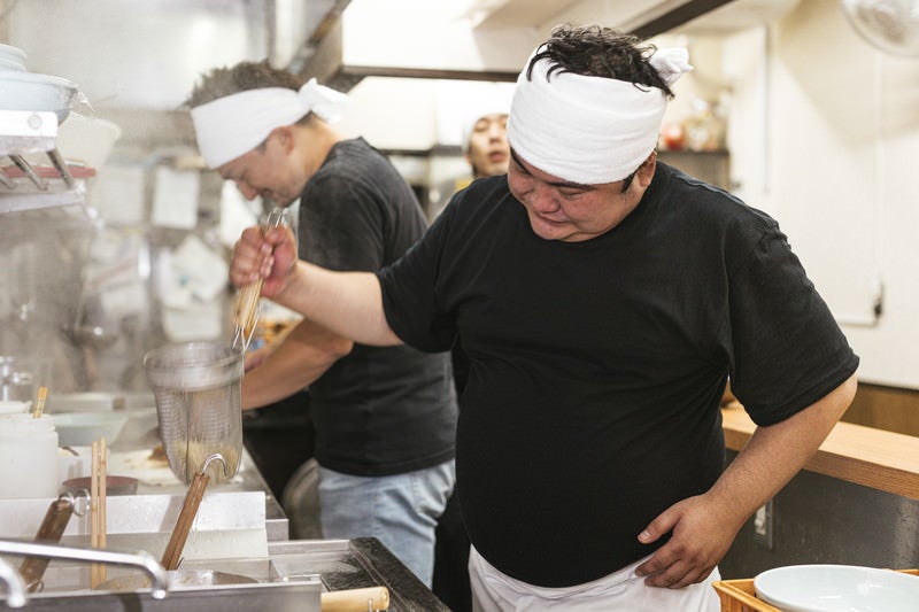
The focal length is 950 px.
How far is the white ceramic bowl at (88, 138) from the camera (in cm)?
180.1
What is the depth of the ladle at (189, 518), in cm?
127.0
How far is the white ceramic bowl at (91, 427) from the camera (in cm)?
235.2
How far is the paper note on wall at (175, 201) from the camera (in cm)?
494.9
